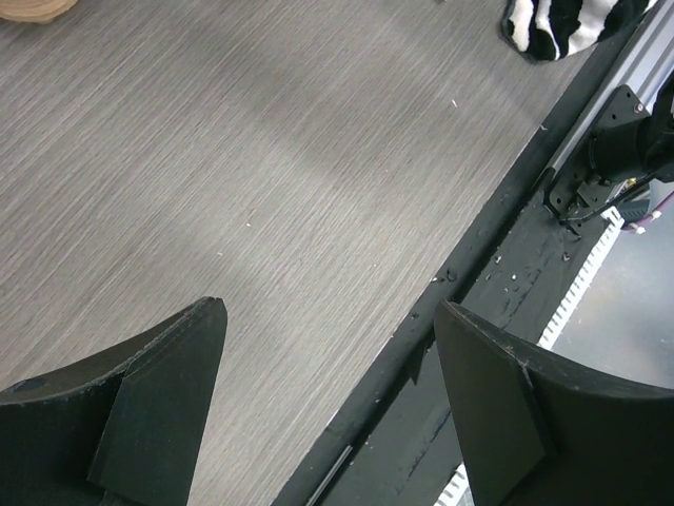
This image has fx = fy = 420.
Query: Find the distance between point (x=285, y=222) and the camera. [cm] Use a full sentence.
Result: Seen from the camera, point (x=285, y=222) lies at a depth of 37.1 centimetres.
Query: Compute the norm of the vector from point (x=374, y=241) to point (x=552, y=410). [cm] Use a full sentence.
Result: The direct distance between point (x=374, y=241) and point (x=552, y=410) works out to 33.1 centimetres.
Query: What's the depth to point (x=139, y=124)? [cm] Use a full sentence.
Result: In camera coordinates, point (x=139, y=124) has a depth of 33.2 centimetres.
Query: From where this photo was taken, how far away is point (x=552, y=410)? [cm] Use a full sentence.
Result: From the viewpoint of this photo, point (x=552, y=410) is 7.0 centimetres away.
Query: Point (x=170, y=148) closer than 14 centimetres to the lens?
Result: No.
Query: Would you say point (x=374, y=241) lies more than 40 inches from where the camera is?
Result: No.
